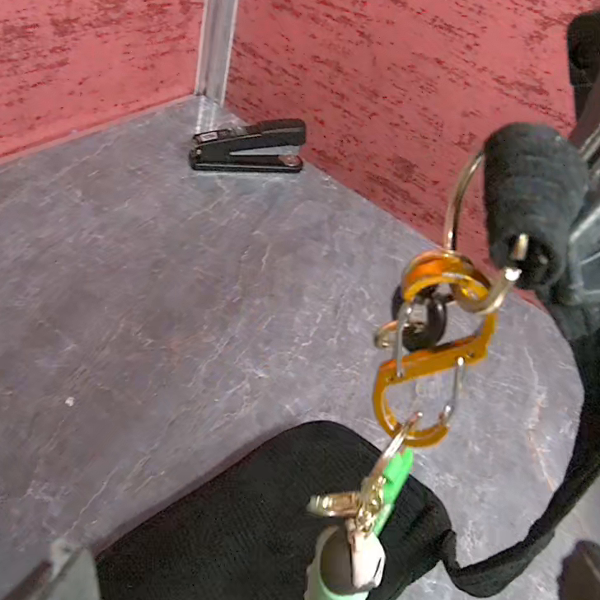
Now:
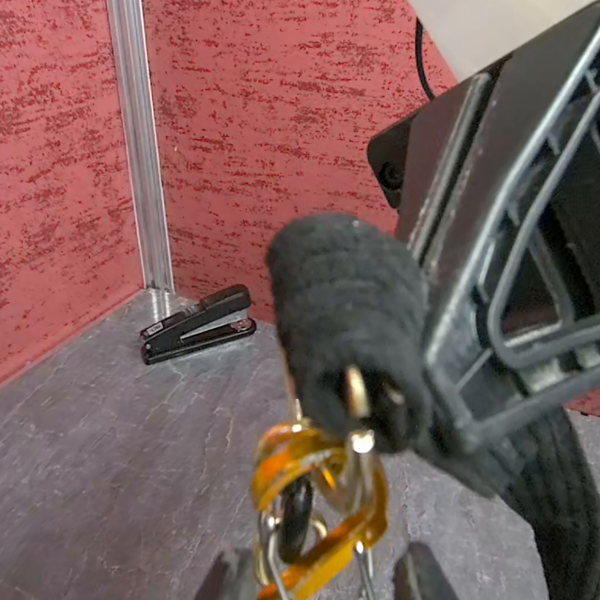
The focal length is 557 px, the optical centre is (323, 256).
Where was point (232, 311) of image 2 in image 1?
[283, 144]
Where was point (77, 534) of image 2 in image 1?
[116, 302]
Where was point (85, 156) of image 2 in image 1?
out of view
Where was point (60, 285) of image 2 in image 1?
[119, 63]
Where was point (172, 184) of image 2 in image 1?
out of view
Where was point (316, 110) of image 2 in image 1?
out of view
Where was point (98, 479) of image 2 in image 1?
[138, 259]
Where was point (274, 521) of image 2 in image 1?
moved
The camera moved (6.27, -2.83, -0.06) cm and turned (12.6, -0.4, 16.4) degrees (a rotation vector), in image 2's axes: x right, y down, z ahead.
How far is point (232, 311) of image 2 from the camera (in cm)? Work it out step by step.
Same point in image 1: (283, 144)
Lens distortion: small, but non-square pixels can throw off triangulation
Estimated depth: about 73.4 cm
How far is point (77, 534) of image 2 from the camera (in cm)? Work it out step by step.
Same point in image 1: (116, 302)
Lens distortion: small, but non-square pixels can throw off triangulation
Estimated depth: about 48.5 cm
